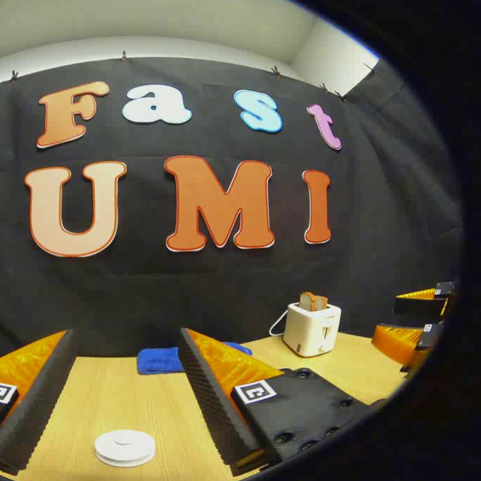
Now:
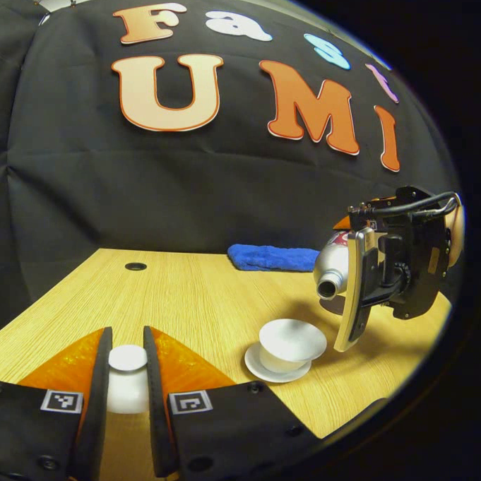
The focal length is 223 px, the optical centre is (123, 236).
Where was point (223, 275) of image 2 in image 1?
[122, 381]
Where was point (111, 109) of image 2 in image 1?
[24, 229]
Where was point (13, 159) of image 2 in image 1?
out of view
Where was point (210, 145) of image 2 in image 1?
[110, 268]
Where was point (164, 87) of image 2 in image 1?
[69, 206]
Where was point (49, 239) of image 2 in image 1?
out of view
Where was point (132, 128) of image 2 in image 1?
[41, 252]
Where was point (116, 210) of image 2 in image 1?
[31, 323]
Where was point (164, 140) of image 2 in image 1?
[71, 262]
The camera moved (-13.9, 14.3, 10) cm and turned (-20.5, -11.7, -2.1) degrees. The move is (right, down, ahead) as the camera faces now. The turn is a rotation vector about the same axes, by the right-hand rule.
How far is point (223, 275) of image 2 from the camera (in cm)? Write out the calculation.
In image 1: (122, 381)
Lens distortion: too large to triangulate
Depth by eye ≈ 47.9 cm
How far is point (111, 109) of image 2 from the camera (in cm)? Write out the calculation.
In image 1: (24, 229)
Lens distortion: too large to triangulate
Depth by eye ≈ 54.0 cm
